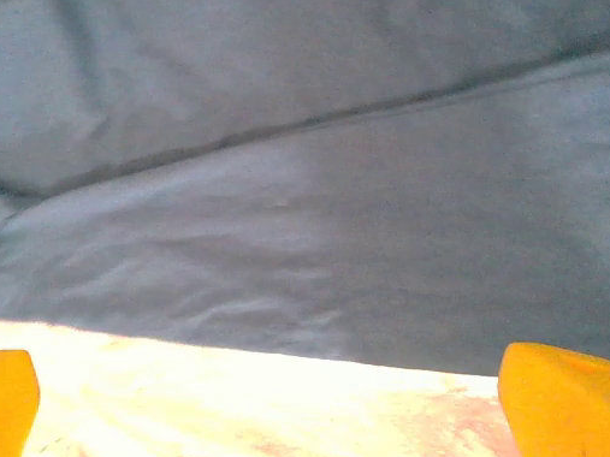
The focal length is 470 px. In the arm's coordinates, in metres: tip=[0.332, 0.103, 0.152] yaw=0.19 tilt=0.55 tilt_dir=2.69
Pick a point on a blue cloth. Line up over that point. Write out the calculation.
Blue cloth: at (286, 143)
Where the gripper would land: (401, 232)
Gap right in the image ~ -0.057 m
Gap up in the image ~ 0.042 m
Image right, in the arm's axes = (cos(yaw), sin(yaw)) = (cos(0.19), sin(0.19)) = (0.982, 0.189)
Image up, in the arm's axes = (-sin(yaw), cos(yaw)) = (-0.189, 0.982)
Move = gap right * image right + gap up * image up = -0.057 * (0.982, 0.189) + 0.042 * (-0.189, 0.982) = (-0.064, 0.030) m
New position = tip + move = (0.332, 0.103) + (-0.064, 0.030) = (0.268, 0.133) m
Length of the move = sqrt((-0.064)**2 + 0.030**2) = 0.071 m
Lined up to begin with (within 0.02 m)? 0.071 >= 0.02, so no
